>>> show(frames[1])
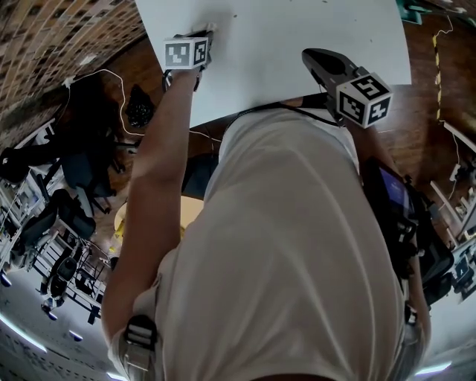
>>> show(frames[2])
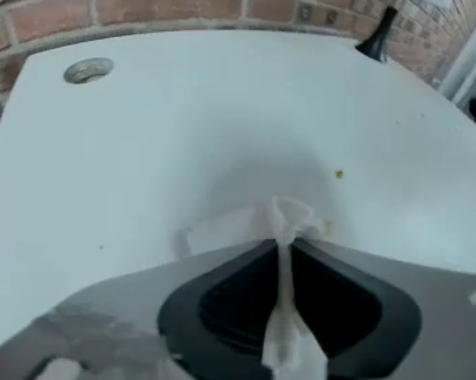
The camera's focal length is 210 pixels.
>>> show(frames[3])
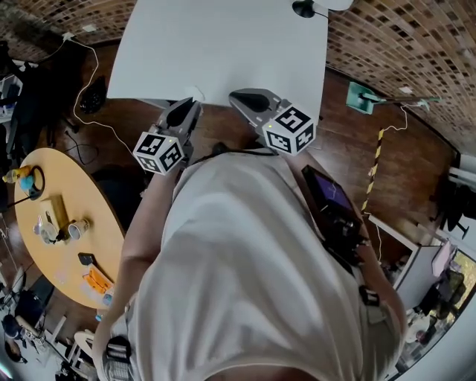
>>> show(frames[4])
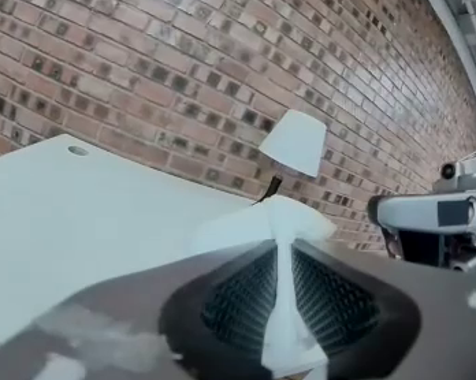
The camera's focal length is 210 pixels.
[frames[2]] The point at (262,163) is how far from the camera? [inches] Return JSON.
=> {"answer_in": 6.2}
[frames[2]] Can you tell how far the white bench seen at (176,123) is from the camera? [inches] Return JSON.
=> {"answer_in": 6.6}
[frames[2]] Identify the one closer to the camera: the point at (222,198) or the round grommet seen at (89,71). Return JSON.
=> {"answer": "point at (222,198)"}
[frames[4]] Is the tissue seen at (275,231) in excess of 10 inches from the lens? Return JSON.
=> {"answer": false}
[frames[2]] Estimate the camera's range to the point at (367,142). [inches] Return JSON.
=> {"answer_in": 7.4}
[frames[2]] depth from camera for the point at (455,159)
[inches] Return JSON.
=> {"answer_in": 7.9}
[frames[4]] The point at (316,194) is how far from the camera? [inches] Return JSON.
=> {"answer_in": 36.3}
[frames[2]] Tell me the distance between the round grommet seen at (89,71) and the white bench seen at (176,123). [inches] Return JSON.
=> {"answer_in": 5.5}
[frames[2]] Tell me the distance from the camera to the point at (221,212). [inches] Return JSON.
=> {"answer_in": 5.3}
